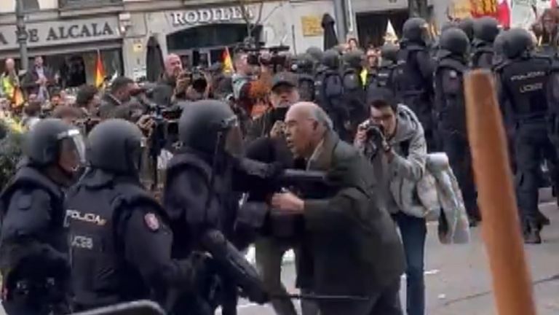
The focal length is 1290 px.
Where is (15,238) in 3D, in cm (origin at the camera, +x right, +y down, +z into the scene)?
(-123, 38, 604)

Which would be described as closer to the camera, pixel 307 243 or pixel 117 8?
pixel 307 243

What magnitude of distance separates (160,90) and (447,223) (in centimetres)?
654

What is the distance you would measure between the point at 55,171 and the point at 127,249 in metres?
1.23

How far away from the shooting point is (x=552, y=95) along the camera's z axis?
1080 centimetres

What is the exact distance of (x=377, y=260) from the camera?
19.7ft

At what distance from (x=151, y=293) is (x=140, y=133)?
726 millimetres

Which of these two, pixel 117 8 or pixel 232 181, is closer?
pixel 232 181

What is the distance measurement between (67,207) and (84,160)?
0.59 meters

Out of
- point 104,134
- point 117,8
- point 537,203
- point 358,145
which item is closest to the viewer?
point 104,134

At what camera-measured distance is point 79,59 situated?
1347 inches

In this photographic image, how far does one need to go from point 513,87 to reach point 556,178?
1398mm

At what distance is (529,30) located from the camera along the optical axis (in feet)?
44.4

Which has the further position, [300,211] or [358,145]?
[358,145]

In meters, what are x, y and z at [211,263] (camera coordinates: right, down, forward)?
(-0.30, 0.47, 5.70)

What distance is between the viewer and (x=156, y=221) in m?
5.27

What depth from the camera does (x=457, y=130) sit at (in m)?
12.1

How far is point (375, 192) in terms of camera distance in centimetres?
617

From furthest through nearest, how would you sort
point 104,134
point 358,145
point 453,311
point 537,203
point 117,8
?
point 117,8, point 537,203, point 453,311, point 358,145, point 104,134

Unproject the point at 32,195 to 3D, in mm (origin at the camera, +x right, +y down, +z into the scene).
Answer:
(-1180, 182, 6164)

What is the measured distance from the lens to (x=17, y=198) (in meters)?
6.17

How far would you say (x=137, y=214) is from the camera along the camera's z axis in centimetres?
527

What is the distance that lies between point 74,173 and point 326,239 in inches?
53.5
